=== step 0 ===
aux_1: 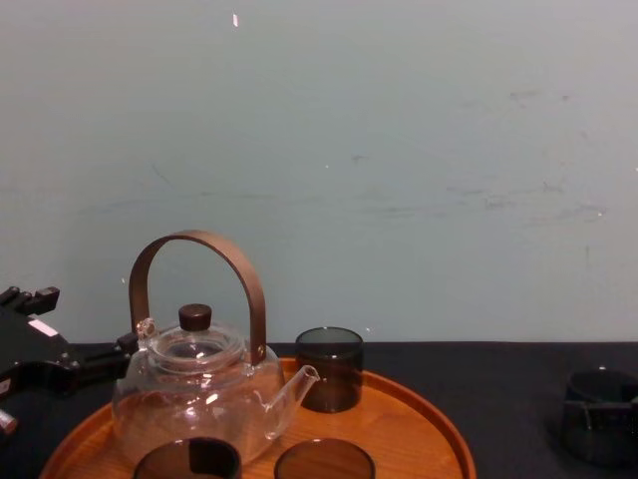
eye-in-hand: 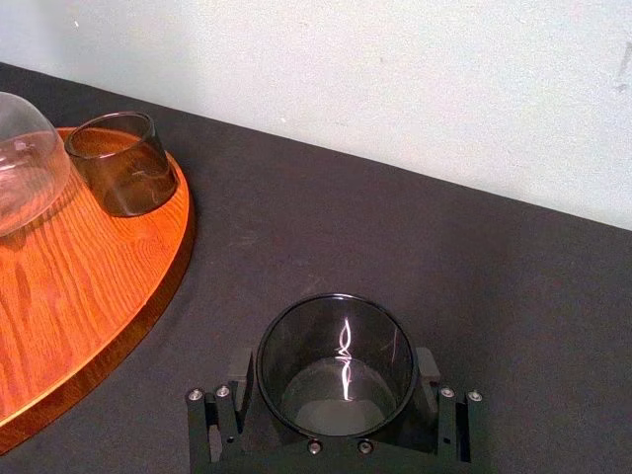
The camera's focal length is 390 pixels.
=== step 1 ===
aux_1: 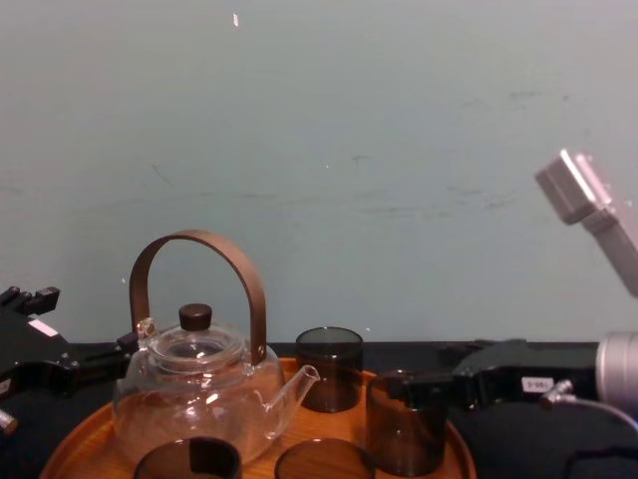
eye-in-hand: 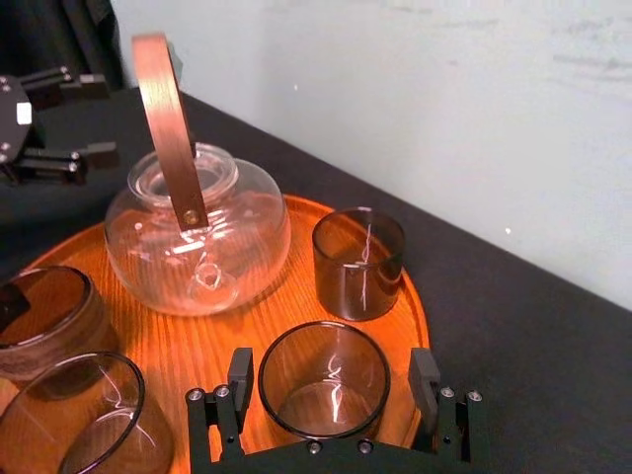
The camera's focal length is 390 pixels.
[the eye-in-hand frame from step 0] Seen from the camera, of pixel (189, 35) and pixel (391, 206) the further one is pixel (189, 35).
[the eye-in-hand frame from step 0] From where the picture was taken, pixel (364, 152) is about 14.5 inches away.
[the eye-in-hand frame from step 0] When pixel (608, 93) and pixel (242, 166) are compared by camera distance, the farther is pixel (242, 166).
